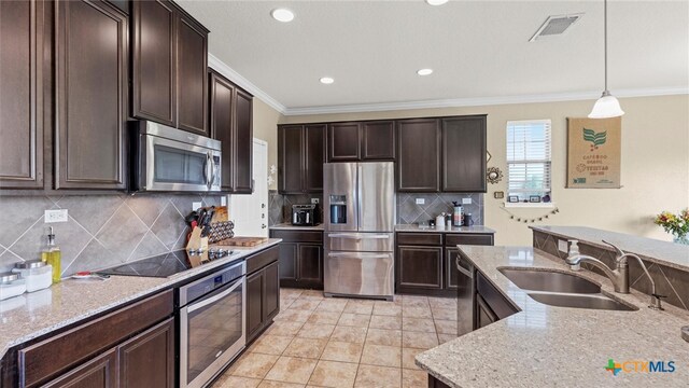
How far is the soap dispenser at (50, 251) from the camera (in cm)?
159.6
